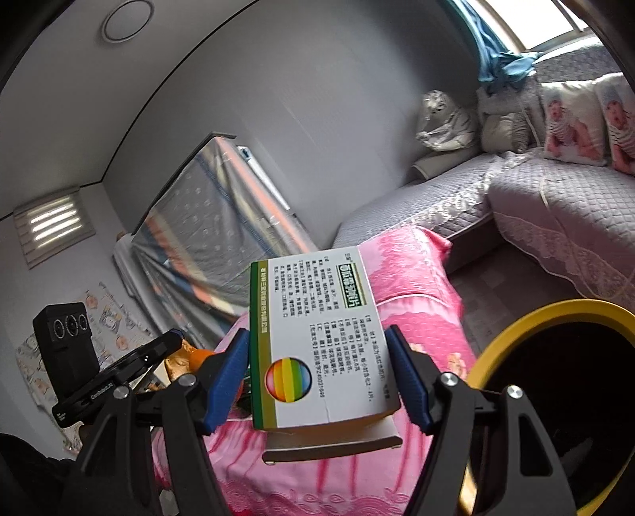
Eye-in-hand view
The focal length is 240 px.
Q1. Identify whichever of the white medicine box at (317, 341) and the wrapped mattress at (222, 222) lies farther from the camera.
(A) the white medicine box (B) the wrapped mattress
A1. B

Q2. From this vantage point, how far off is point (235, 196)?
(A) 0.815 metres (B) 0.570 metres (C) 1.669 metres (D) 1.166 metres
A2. C

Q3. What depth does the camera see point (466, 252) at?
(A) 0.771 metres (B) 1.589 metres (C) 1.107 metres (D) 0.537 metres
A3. C

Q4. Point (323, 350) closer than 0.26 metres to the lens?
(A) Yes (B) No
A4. A

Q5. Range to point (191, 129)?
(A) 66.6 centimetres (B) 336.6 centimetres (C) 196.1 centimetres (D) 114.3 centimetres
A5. C

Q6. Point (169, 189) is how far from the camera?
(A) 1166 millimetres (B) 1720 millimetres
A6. B

